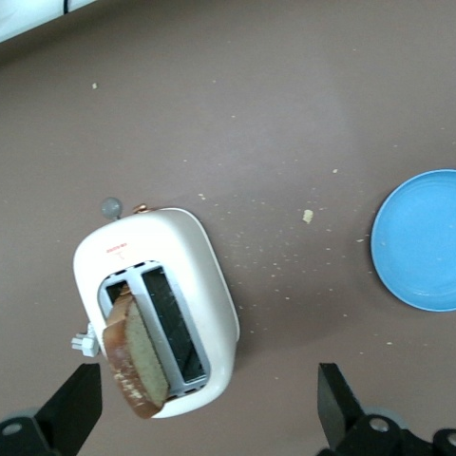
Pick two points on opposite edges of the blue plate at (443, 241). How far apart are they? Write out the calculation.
Real span ≈ 20.0 cm
Edge pixels: (443, 169), (443, 311)
Apparent span = 311 − 169 = 142 px
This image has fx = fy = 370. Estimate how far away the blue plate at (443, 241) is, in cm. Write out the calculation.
Depth = focal length × real span / apparent span = 370 × 20.0 / 142 = 52.1 cm
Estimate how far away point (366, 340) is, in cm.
54.5
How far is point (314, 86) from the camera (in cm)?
51.9
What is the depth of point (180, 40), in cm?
52.0
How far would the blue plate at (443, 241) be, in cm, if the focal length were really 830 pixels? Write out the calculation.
Depth = focal length × real span / apparent span = 830 × 20.0 / 142 = 116.9 cm
